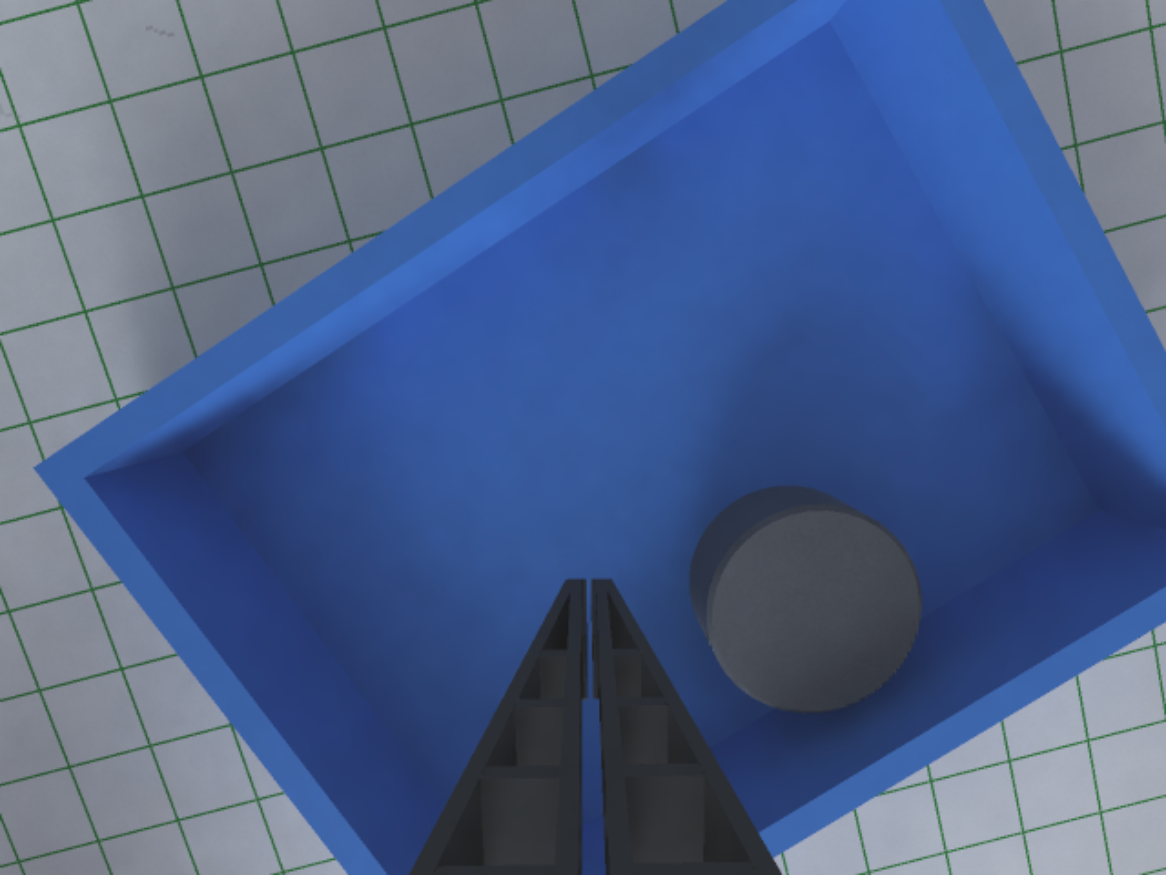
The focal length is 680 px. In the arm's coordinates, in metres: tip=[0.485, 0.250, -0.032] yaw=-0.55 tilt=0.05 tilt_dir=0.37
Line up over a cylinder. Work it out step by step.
Cylinder: at (804, 598)
Going straight down, the gripper lands at: (584, 558)
Offset right in the picture ≈ 0.042 m
Offset up in the picture ≈ -0.003 m
Picture right, in the arm's axes = (cos(yaw), sin(yaw)) = (cos(-0.55), sin(-0.55)) = (0.853, -0.523)
Picture up, in the arm's axes = (-sin(yaw), cos(yaw)) = (0.523, 0.853)
Move = offset right × picture right + offset up × picture up = 0.042 × (0.853, -0.523) + (-0.003) × (0.523, 0.853) = (0.034, -0.025) m
Goal = tip + move = (0.485, 0.250) + (0.034, -0.025) = (0.519, 0.225) m
Length of the move = √(0.034² + (-0.025)²) = 0.042 m
Lined up to begin with (within 0.02 m)? 0.042 ≥ 0.02, so no
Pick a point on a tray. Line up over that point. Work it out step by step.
Tray: at (647, 387)
Going straight down, the gripper lands at: (584, 558)
Offset right in the picture ≈ 0.014 m
Offset up in the picture ≈ 0.037 m
Picture right, in the arm's axes = (cos(yaw), sin(yaw)) = (cos(-0.55), sin(-0.55)) = (0.853, -0.523)
Picture up, in the arm's axes = (-sin(yaw), cos(yaw)) = (0.523, 0.853)
Move = offset right × picture right + offset up × picture up = 0.014 × (0.853, -0.523) + 0.037 × (0.523, 0.853) = (0.031, 0.024) m
Goal = tip + move = (0.485, 0.250) + (0.031, 0.024) = (0.516, 0.274) m
Length of the move = √(0.031² + 0.024²) = 0.039 m
Lined up to begin with (within 0.02 m)? 0.039 ≥ 0.02, so no
